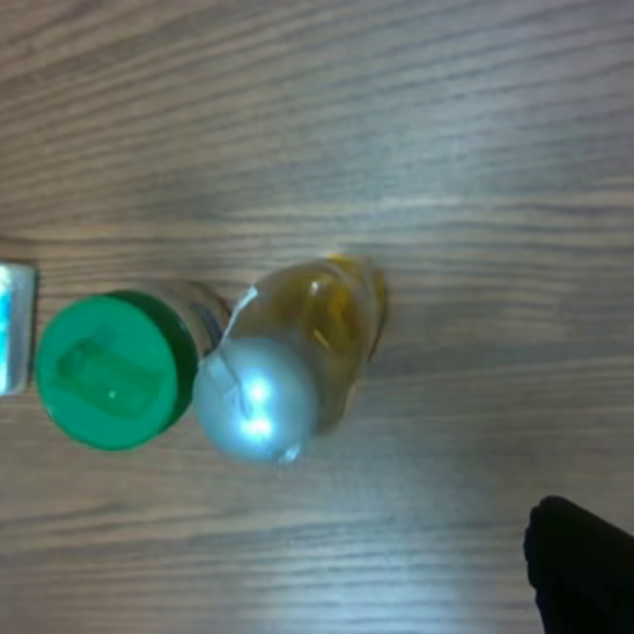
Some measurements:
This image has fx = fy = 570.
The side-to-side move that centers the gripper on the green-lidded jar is 6 centimeters to the left.
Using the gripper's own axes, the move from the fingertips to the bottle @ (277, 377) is 0 centimeters to the right, 0 centimeters up and 4 centimeters forward.
